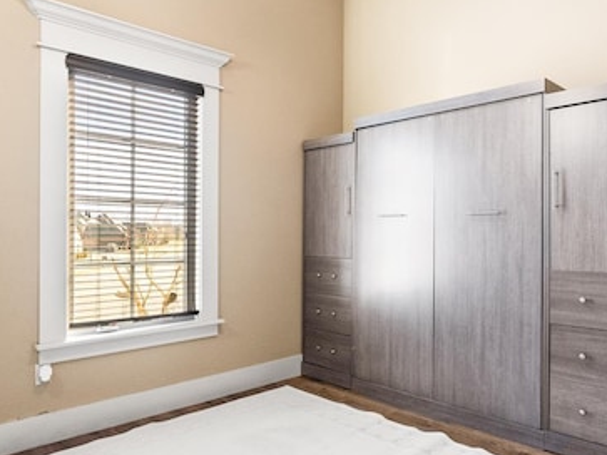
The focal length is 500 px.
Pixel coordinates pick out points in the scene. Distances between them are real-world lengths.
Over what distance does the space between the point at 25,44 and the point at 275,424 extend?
255 centimetres

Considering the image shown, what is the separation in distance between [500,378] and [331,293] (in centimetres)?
154

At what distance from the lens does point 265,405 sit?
340 centimetres

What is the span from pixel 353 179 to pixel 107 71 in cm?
171

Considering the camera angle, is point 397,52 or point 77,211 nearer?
point 77,211

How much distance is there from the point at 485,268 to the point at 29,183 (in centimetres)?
260

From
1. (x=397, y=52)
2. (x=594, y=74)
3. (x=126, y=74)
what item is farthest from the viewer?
(x=397, y=52)

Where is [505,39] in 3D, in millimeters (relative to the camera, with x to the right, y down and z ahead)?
(1399, -1299, 3257)

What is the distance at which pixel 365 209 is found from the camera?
3573 mm

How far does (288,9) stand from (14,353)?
3.07 meters

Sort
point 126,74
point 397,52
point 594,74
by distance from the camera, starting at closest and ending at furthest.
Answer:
point 594,74
point 126,74
point 397,52

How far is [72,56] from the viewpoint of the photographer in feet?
10.3

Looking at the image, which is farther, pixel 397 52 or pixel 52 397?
pixel 397 52

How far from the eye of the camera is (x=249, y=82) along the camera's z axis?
3.88 meters

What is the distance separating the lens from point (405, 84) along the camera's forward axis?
3957 millimetres

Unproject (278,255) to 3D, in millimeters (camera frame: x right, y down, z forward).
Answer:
(-174, 222, 4038)

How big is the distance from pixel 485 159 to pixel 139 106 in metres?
2.22

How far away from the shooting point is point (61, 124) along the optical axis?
3.09 meters

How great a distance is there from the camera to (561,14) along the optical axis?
2948 millimetres

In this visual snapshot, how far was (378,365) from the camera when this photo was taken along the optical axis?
3446 mm

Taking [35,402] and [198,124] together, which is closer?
[35,402]

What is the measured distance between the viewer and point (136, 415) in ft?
10.9

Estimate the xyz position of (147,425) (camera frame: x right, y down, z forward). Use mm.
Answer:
(-904, 1192, 3146)
